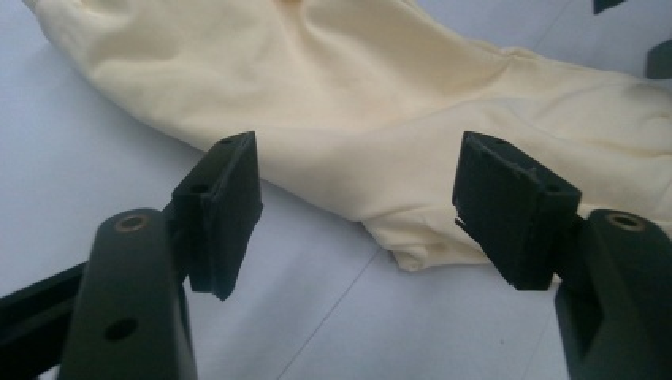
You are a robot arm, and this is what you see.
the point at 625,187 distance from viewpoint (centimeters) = 16
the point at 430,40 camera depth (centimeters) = 22
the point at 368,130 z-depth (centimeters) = 20
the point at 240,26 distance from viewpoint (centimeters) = 19
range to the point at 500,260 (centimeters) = 9
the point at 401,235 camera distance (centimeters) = 17
